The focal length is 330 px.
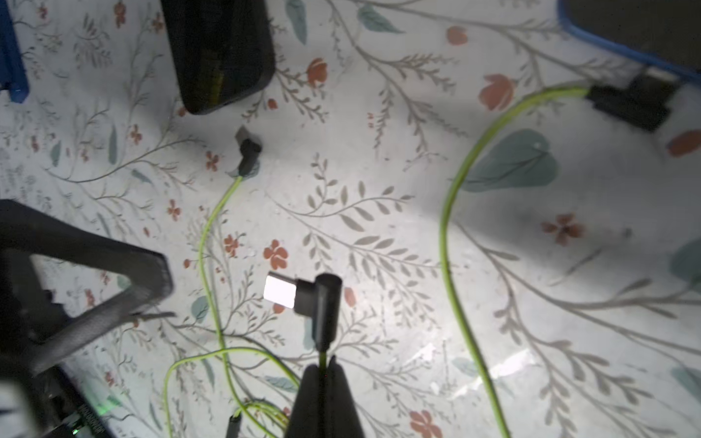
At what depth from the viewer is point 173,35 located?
181 mm

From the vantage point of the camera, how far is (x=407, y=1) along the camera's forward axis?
0.414ft

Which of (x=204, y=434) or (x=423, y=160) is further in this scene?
(x=204, y=434)

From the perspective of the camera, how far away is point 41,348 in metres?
0.122

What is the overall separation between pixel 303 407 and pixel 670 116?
0.126 metres

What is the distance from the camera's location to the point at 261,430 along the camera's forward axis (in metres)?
0.205

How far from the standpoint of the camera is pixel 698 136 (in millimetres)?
100

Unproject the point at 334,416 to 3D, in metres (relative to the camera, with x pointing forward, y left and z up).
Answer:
(0.075, 0.004, -0.040)

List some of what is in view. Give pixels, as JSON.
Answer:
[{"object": "earphone cable", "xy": [322, 359]}]

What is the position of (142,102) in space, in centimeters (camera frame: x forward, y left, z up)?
(21.7, 14.6, 7.6)

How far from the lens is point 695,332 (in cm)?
10.9

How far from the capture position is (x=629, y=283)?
0.114 m

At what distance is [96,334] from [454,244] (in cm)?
14.2

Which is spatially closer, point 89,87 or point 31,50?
point 89,87

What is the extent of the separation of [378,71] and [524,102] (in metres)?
0.056

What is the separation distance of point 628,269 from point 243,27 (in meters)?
0.180

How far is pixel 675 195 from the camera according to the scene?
104 millimetres

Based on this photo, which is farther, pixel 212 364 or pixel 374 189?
pixel 212 364
